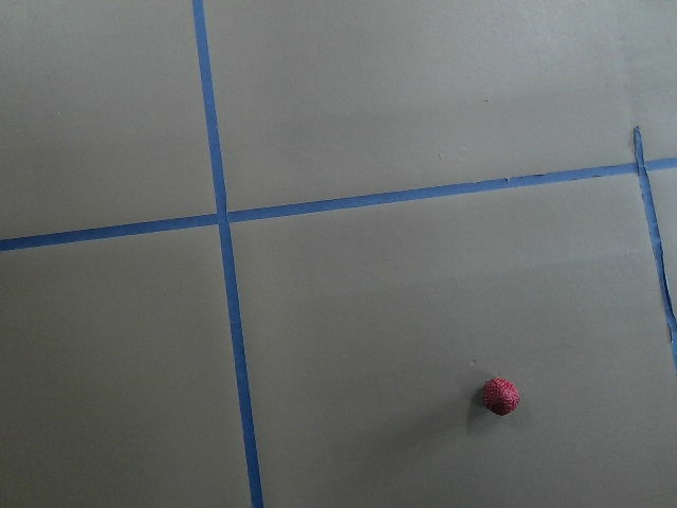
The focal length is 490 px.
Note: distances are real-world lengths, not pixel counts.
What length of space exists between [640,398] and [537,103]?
0.291 meters

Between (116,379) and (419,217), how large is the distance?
30.1cm

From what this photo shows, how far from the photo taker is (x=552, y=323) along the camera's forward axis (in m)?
0.451

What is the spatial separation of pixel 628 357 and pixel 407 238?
232 mm

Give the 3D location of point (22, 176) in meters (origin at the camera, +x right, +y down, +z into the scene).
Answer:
(-0.278, -0.071, 0.431)

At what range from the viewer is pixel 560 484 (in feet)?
1.436

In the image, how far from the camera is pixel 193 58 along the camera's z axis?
0.452 metres

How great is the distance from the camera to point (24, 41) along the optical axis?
442 mm

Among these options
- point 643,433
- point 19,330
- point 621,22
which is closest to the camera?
point 19,330

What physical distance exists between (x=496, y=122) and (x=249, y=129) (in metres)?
0.232

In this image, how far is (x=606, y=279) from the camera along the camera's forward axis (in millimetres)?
459

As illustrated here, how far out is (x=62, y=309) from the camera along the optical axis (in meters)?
0.423

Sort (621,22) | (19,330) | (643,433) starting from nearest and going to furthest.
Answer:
1. (19,330)
2. (643,433)
3. (621,22)

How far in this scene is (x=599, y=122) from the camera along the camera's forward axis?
0.473 meters

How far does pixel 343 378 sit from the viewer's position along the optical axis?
434mm

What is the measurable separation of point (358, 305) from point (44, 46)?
0.368 m

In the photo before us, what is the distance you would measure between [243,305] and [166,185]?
5.01 inches

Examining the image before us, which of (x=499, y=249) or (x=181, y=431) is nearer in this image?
(x=181, y=431)

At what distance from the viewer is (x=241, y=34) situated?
0.457 m

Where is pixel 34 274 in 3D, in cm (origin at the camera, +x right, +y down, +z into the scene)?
(-26.3, 1.5, 42.4)

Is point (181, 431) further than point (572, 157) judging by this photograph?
No

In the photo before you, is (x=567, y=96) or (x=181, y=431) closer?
(x=181, y=431)

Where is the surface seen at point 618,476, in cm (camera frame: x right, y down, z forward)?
(25.2, 19.8, 44.2)
